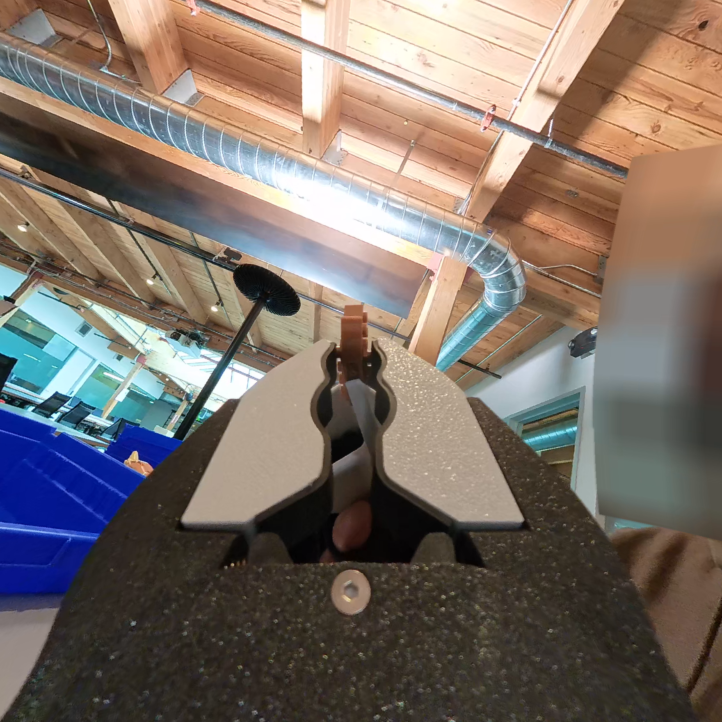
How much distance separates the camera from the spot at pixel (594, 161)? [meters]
1.654m
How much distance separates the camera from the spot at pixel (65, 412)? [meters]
4.568m
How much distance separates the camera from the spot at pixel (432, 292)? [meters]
2.365m
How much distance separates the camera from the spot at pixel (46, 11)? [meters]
2.587m
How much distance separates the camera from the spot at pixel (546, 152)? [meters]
2.198m
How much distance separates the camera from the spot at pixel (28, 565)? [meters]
0.247m
